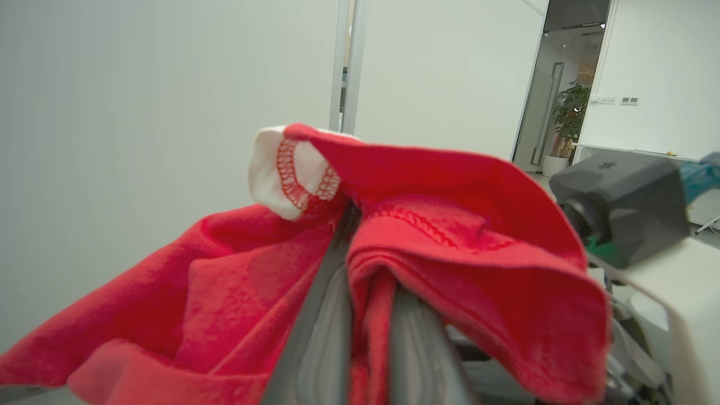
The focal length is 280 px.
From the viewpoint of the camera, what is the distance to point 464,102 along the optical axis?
1140 millimetres

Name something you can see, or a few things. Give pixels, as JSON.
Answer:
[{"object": "clothing", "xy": [449, 237]}]

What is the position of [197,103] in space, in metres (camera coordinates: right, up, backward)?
(-0.352, 0.194, -0.590)

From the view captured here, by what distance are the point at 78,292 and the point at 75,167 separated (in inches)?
10.68

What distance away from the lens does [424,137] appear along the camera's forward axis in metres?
1.05

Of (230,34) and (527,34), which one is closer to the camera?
(230,34)

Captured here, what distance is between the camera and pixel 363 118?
2.826 feet

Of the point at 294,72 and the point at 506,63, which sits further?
the point at 506,63

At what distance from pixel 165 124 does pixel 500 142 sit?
140.5 centimetres

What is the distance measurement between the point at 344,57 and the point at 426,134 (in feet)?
1.44

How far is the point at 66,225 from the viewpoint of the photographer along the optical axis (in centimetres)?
51.2

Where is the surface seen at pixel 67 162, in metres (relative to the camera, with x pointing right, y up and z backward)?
(-0.551, 0.057, -0.490)

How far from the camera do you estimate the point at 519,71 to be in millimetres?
1327

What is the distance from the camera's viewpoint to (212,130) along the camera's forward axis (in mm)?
621

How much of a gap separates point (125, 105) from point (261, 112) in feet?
0.88

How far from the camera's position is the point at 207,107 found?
0.60 m

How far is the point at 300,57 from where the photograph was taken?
2.269 feet

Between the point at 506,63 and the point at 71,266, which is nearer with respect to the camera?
the point at 71,266
